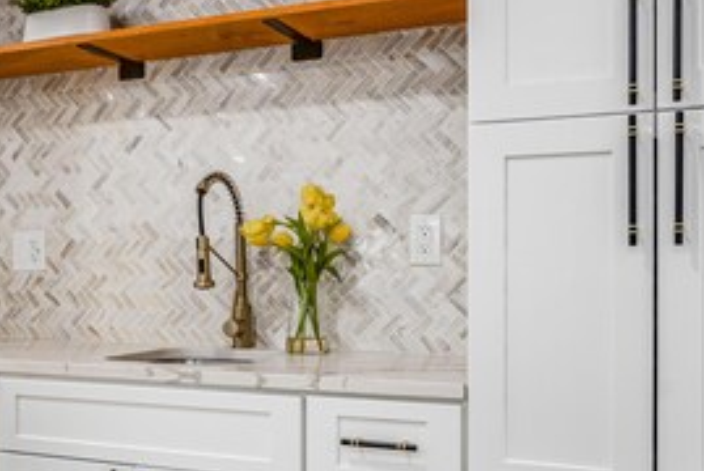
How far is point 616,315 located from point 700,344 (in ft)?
0.49

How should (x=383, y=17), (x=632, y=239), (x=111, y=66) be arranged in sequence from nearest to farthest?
(x=632, y=239) < (x=383, y=17) < (x=111, y=66)

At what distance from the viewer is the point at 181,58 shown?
2934 mm

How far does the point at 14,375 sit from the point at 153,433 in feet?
1.36

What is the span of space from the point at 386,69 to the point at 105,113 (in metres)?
0.90

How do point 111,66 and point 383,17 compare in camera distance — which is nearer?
point 383,17

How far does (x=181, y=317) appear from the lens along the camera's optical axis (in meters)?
2.90

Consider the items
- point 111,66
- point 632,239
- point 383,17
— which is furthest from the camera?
point 111,66

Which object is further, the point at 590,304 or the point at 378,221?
the point at 378,221

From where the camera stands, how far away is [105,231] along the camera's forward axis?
3.00m

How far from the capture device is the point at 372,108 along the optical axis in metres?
2.72

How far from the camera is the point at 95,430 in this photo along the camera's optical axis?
2.30 meters

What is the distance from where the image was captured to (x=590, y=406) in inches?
77.9

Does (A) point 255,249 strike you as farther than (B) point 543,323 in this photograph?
Yes

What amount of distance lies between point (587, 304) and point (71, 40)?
154cm

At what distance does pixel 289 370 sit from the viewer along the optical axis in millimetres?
2201

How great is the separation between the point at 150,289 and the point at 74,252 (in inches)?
11.8

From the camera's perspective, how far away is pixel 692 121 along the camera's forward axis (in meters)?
1.95

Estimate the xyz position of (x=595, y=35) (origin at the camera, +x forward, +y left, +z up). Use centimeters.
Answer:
(201, -45, 38)

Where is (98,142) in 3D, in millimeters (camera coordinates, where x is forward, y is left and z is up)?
(3023, 787, 289)

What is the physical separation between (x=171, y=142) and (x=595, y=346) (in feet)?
4.77

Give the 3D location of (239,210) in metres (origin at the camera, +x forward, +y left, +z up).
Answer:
(2.83, 0.32, 0.07)

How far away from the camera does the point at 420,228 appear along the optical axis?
8.68ft
